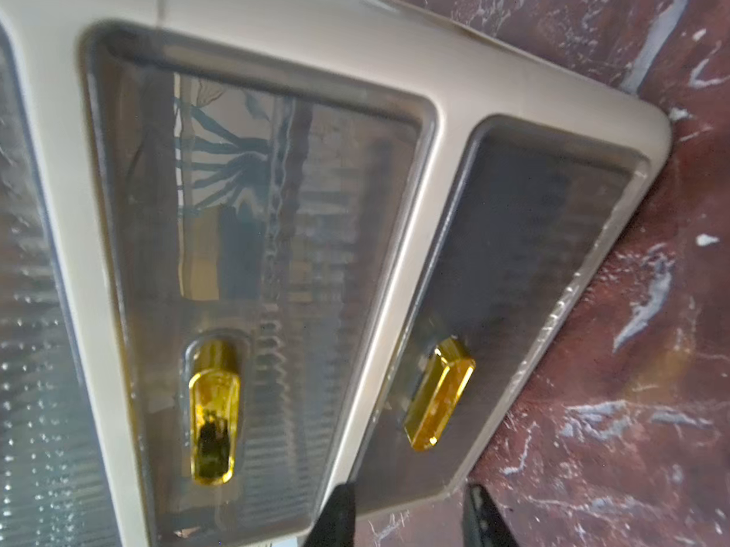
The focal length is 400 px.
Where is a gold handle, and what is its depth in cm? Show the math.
Position in the image: (213, 382)
Endpoints: (191, 412), (238, 412)
Apparent span = 238 - 191 = 47 px
True span ≈ 1.3 cm
Depth = focal length × true span / apparent span = 400 × 1.3 / 47 = 11.1 cm
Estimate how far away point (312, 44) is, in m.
0.078
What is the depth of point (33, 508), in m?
0.122
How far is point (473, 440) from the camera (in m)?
0.191
